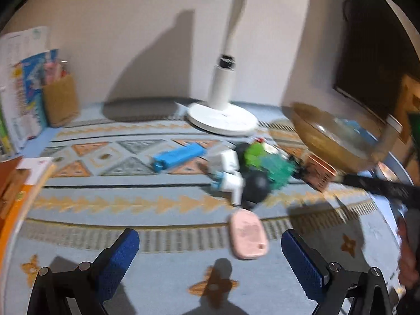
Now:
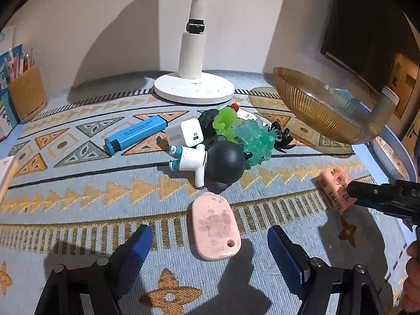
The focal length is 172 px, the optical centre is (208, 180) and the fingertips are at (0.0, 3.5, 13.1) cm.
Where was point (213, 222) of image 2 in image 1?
[248, 230]
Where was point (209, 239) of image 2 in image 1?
[245, 243]
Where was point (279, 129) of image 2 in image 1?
[295, 161]
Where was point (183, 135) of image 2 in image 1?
[223, 162]
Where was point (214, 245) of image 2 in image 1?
[249, 247]
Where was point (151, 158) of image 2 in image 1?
[195, 179]
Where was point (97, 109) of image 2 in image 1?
[136, 128]
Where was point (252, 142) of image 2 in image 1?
[275, 171]
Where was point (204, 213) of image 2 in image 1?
[242, 224]
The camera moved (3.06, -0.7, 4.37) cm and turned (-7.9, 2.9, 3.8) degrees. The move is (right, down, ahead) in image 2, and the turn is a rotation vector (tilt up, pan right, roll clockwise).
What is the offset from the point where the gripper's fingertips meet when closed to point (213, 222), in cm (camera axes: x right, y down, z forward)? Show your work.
Match in image 1: (248, 230)
Lens distortion: too large to triangulate
Depth by eye ~ 12.8 cm
Right of the camera = (x - centre x) * depth / focal length = (213 - 208) * 12.8 / 172 = 0.4 cm
Down from the camera = (y - centre y) * depth / focal length = (222 - 180) * 12.8 / 172 = 3.1 cm
Offset = (right, down, depth) - fingertips = (0.4, 3.1, 12.8) - (0.0, 3.5, 13.1) = (0.4, -0.4, -0.3) cm
Between the fingers? yes
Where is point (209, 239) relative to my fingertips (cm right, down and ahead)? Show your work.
Match in image 1: (245, 243)
Lens distortion: too large to triangulate
Depth by eye ~ 11.9 cm
Right of the camera ~ 0.1 cm
Down from the camera ~ 4.3 cm
Offset = (right, down, depth) - fingertips = (0.1, 4.3, 11.9) - (0.0, 3.5, 13.1) = (0.1, 0.8, -1.2) cm
Between the fingers? yes
